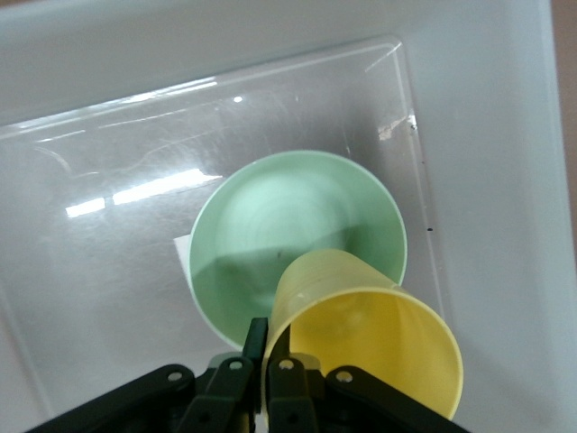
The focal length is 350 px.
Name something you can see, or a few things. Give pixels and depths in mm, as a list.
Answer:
- box floor (109,271): 229 mm
- bowl (288,216): 233 mm
- cup (361,334): 194 mm

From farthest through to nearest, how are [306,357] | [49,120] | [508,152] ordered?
[49,120]
[508,152]
[306,357]

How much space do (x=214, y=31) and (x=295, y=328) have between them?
0.530 feet

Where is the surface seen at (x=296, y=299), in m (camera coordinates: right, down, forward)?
(0.002, 0.031, 0.137)

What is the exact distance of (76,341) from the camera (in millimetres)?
233

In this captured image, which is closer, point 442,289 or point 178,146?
point 178,146

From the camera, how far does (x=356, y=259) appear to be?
7.52 inches

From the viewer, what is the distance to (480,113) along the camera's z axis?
0.18 metres

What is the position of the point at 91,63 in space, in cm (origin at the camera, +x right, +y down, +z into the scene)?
(-9.4, -7.3, 16.2)

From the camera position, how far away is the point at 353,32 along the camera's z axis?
0.21m

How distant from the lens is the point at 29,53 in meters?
0.14

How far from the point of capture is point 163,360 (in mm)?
241

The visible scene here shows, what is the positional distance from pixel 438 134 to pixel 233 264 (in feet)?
0.51

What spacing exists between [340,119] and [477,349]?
190 mm

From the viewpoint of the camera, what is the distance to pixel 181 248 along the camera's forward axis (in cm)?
23.1

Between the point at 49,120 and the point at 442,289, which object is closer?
the point at 49,120

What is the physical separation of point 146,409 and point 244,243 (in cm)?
13.8

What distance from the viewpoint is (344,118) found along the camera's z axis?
0.23 metres
